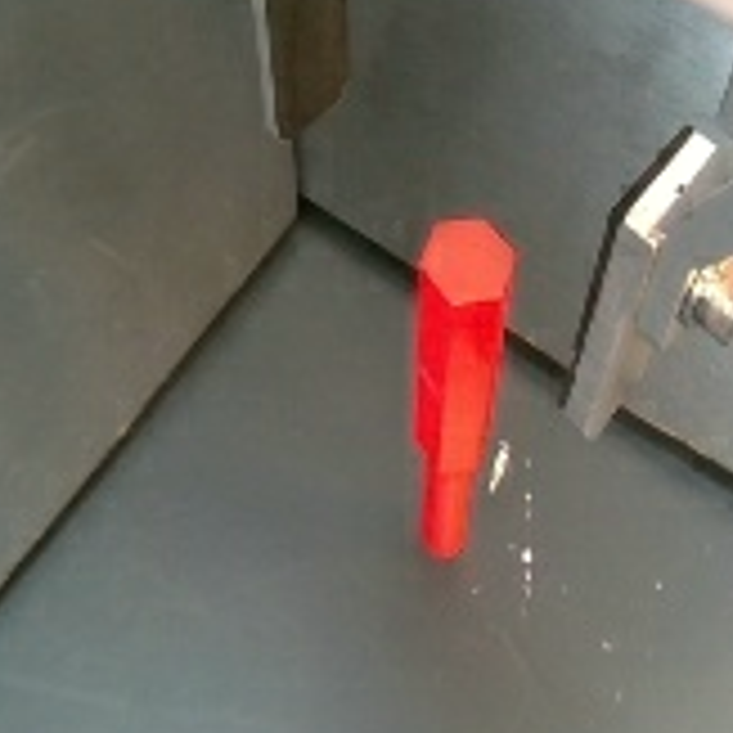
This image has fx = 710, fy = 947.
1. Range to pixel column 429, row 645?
224 millimeters
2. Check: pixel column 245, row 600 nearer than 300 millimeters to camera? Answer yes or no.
yes
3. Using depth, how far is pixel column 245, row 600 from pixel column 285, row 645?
18 millimeters
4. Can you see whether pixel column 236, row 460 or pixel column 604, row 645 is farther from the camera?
pixel column 236, row 460
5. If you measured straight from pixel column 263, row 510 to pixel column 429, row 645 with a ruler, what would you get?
68 millimeters
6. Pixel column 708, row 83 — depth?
241 millimeters
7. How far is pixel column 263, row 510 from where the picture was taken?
248 millimeters
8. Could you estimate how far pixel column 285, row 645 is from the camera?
225 millimeters
